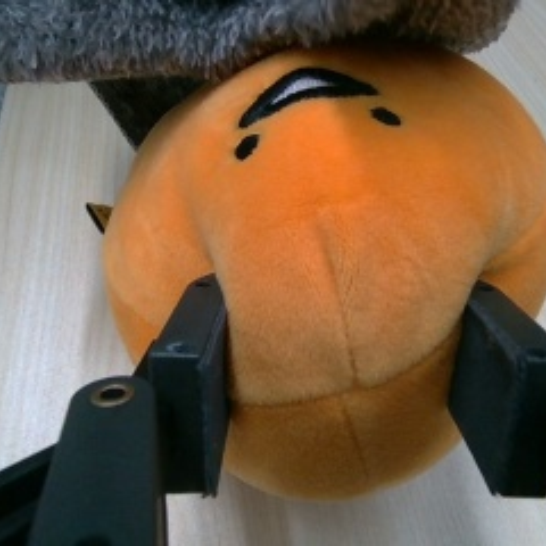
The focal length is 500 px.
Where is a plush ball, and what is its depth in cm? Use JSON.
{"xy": [331, 194], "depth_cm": 7.6}
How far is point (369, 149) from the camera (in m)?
0.080
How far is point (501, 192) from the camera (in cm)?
8.7
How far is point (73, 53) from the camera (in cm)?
11.7
